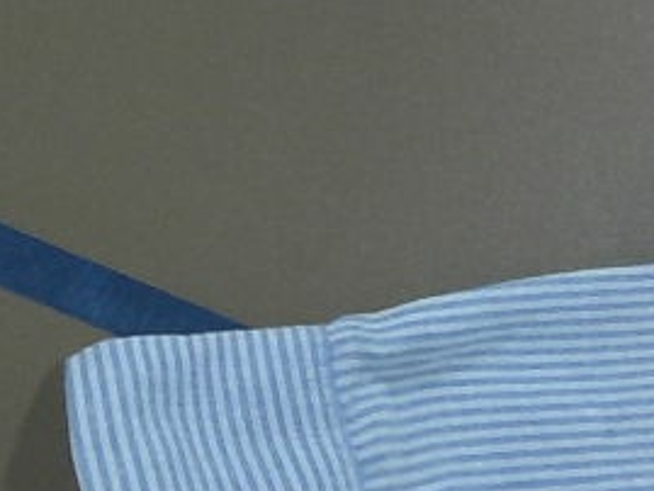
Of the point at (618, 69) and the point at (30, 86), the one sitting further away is the point at (618, 69).
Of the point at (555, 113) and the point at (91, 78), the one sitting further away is the point at (555, 113).
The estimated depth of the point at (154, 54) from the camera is 19.7 centimetres.
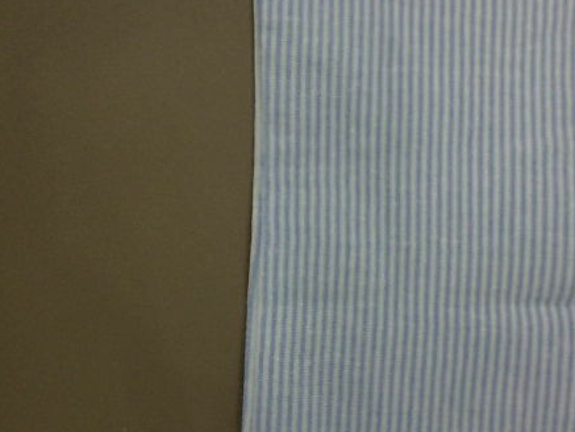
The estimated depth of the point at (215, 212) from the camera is 15.1 centimetres.
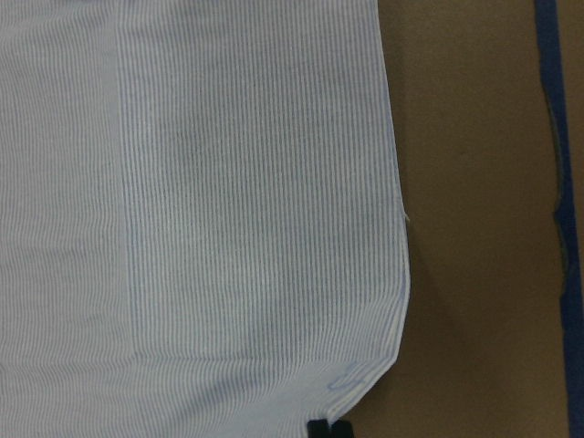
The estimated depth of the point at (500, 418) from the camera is 20.8 centimetres.
